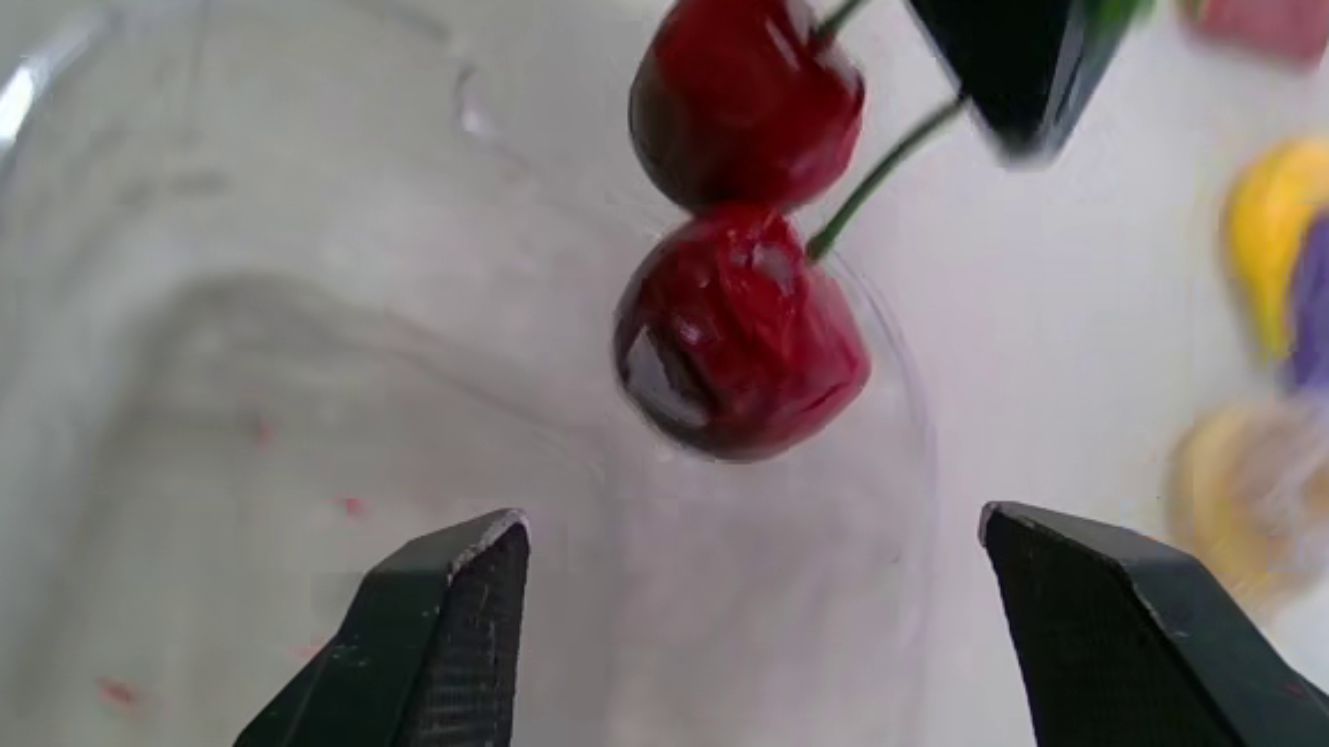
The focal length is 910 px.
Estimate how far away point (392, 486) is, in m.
0.188
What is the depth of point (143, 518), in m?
0.163
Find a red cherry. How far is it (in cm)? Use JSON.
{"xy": [748, 95], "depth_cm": 10.9}
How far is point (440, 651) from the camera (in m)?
0.069
